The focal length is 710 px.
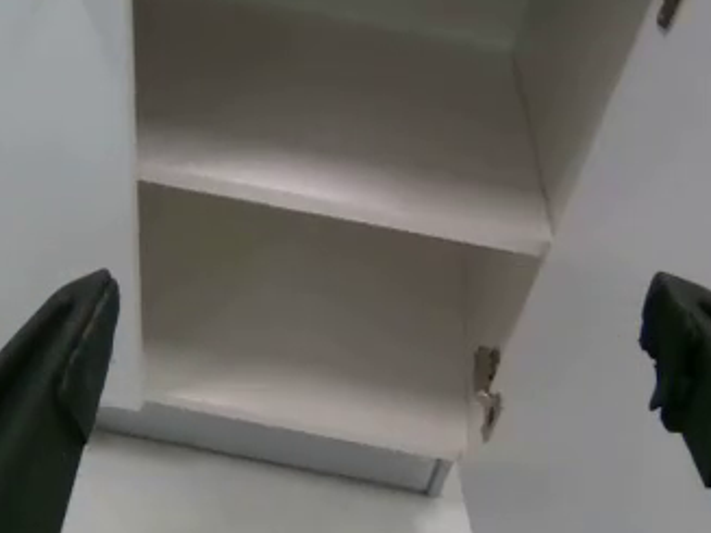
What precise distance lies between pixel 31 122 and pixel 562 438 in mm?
500

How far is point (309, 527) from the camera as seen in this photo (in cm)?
80.3

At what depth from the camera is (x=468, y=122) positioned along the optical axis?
0.787 m

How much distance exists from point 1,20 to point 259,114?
0.259 meters

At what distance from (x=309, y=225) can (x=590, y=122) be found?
1.605 ft

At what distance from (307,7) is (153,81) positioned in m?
0.308

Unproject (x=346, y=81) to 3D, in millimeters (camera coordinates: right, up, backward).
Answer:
(-12, 208, -821)

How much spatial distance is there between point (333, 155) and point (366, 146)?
4.2cm

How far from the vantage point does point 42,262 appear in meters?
0.664

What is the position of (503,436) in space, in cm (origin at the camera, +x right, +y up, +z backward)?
(13.9, -16.3, -67.2)

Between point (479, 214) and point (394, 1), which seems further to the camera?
point (394, 1)

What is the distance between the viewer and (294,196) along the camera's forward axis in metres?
0.620

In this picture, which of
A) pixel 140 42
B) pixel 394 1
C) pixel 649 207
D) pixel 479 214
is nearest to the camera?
pixel 649 207

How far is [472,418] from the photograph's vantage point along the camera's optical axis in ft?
2.517

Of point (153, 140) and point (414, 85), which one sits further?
point (414, 85)

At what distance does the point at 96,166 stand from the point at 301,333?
35.6 cm

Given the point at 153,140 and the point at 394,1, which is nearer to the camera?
the point at 153,140

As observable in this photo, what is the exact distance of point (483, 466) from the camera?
0.711 meters

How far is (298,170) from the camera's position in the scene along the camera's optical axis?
0.656 m

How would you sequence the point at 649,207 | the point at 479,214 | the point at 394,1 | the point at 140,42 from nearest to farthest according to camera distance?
the point at 649,207 < the point at 479,214 < the point at 140,42 < the point at 394,1

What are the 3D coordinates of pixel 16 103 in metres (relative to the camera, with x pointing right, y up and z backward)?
(-0.276, 0.132, -0.575)

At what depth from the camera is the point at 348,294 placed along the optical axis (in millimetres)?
933

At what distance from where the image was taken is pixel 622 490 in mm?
460
